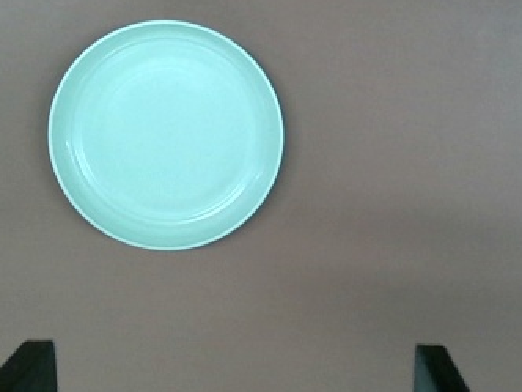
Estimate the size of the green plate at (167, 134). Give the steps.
True span ≈ 20.0 cm
Edges: (47, 136), (283, 136)
Span in the image = 283 − 47 = 236 px
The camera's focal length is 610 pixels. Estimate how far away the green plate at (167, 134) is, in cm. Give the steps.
Depth = focal length × true span ÷ span in the image = 610 × 20.0 ÷ 236 = 51.7 cm
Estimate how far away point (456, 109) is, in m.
0.566
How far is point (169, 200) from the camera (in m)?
0.548
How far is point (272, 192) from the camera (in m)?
0.561
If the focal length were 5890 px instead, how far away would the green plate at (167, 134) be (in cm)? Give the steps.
Depth = focal length × true span ÷ span in the image = 5890 × 20.0 ÷ 236 = 499.2 cm
